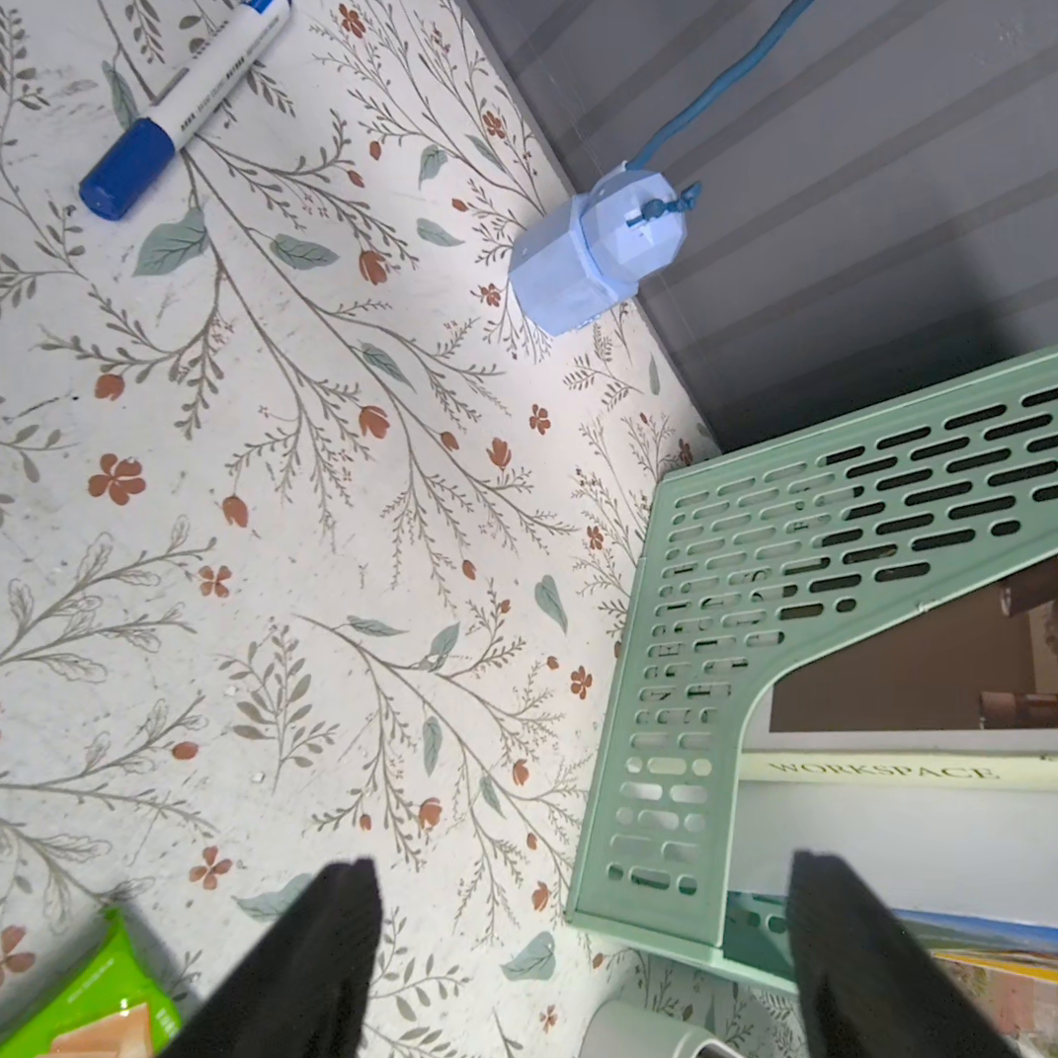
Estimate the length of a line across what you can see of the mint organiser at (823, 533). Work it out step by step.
Actual span ≈ 33.5 cm
Opposite edges: (572, 924), (1036, 354)
Span in pixels = √((1036 - 572)² + (924 - 354)²) = 735 px
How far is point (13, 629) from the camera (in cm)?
20.2
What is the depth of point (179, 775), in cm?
22.6
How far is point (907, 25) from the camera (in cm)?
35.6
